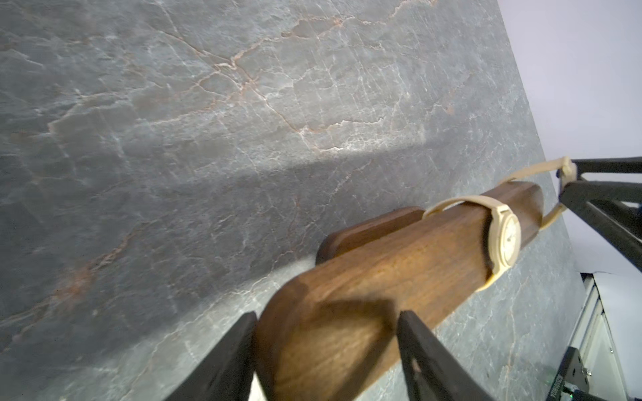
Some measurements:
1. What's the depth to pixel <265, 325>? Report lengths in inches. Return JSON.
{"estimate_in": 3.0}
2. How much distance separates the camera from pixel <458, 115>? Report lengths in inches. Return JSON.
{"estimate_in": 12.4}
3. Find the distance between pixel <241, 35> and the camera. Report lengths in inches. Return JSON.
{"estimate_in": 6.8}
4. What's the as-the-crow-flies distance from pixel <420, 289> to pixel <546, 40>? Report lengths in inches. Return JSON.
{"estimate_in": 24.6}
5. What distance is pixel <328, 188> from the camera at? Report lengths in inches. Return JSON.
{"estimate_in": 7.5}
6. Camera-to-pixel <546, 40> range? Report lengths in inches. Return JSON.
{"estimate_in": 17.6}
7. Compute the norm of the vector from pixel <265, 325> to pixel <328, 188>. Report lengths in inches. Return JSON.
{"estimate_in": 4.9}
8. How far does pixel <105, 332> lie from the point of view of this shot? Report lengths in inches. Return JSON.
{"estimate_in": 4.4}
